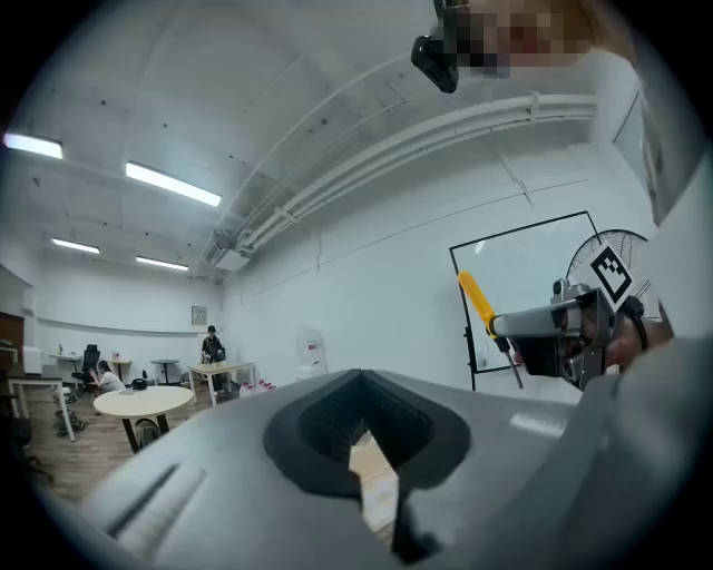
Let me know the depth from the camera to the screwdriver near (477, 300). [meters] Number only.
0.180
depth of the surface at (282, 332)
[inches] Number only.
96.2
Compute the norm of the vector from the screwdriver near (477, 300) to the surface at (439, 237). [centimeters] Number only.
145.7
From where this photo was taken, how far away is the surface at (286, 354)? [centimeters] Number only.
233.4
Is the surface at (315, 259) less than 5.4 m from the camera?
yes
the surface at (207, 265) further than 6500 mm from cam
no
